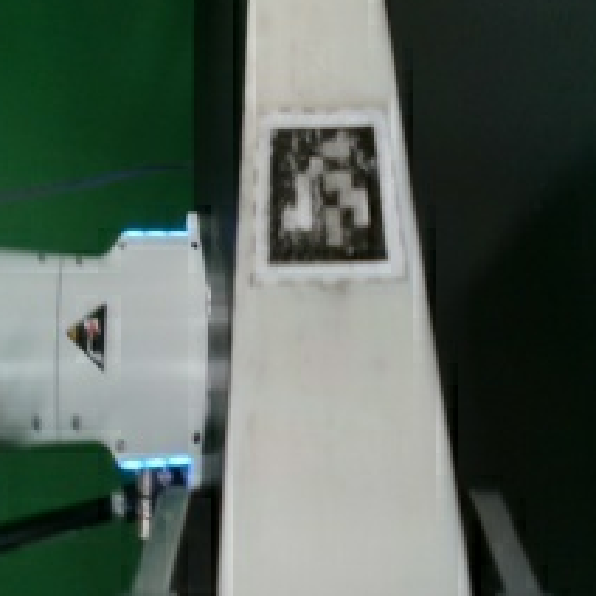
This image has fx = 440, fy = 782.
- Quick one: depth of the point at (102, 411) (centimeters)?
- 45.7 cm
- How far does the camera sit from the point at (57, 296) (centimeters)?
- 44.5 cm
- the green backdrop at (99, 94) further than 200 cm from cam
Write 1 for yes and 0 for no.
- 0
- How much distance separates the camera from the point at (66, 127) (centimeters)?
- 78.6 cm
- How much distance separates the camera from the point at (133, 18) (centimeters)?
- 80.4 cm
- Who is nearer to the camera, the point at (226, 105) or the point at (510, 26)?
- The point at (510, 26)
